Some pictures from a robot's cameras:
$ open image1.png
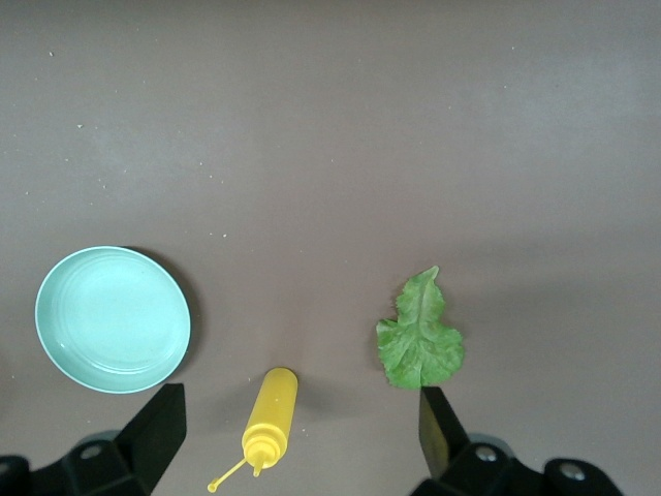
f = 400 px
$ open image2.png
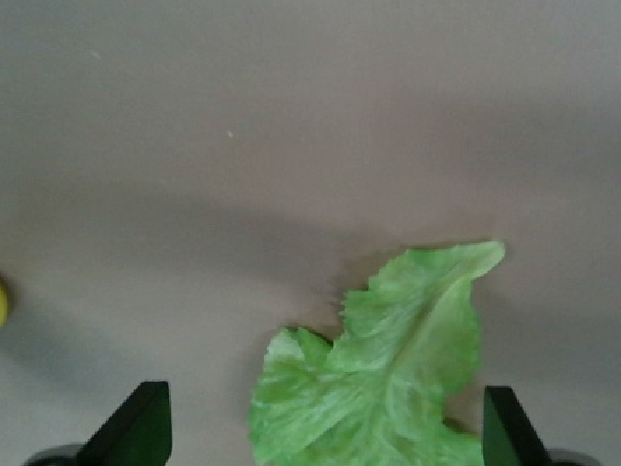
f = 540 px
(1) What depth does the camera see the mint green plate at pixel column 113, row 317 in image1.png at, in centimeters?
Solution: Approximately 53.1 cm.
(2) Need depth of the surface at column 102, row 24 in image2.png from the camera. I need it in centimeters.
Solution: Approximately 21.3 cm.
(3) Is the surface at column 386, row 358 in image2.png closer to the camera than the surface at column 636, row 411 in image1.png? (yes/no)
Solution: Yes.
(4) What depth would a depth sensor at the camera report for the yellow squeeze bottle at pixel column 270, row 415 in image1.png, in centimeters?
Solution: Approximately 43.2 cm.
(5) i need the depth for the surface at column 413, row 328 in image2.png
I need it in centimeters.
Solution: Approximately 23.2 cm.
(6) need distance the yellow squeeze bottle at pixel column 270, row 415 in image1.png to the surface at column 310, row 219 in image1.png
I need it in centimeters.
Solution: Approximately 23.8 cm.
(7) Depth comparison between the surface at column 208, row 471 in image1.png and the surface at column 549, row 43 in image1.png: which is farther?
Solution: The surface at column 208, row 471 in image1.png.
